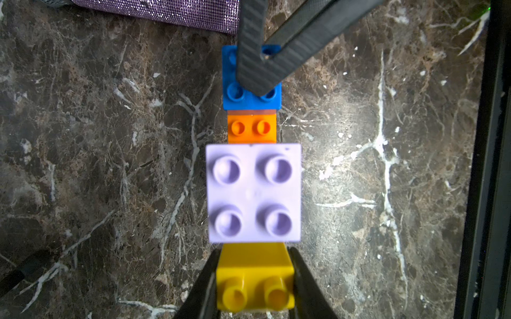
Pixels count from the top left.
fingertip-to-yellow brick at [254, 268] distance	27 mm.
